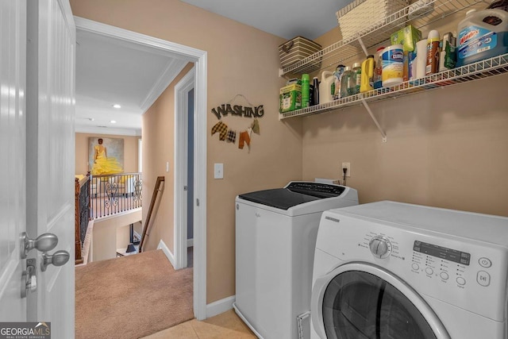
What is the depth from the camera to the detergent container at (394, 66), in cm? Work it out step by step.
Opposite edges: (392, 45), (393, 86)
Actual span across the line of sight ≈ 22.0 cm
Span in pixels = √((393 - 392)² + (86 - 45)²) = 41 px
Focal length ≈ 240 px
Distance from the camera = focal length · actual span / span in pixels = 240 · 22.0 / 41 = 128.8 cm
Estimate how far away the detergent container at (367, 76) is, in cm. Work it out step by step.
Opposite edges: (368, 55), (366, 92)
Actual span across the line of sight ≈ 22.5 cm
Span in pixels = √((368 - 366)² + (92 - 55)²) = 37 px
Distance from the camera = focal length · actual span / span in pixels = 240 · 22.5 / 37 = 145.9 cm
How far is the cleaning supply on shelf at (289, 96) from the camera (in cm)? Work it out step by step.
Opposite edges: (290, 82), (290, 111)
Actual span across the line of sight ≈ 24.4 cm
Span in pixels = 111 - 82 = 29 px
Distance from the camera = focal length · actual span / span in pixels = 240 · 24.4 / 29 = 201.9 cm
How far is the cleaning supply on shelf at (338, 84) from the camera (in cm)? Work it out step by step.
Opposite edges: (341, 64), (335, 99)
Actual span across the line of sight ≈ 25.2 cm
Span in pixels = √((341 - 335)² + (99 - 64)²) = 36 px
Distance from the camera = focal length · actual span / span in pixels = 240 · 25.2 / 36 = 168.0 cm
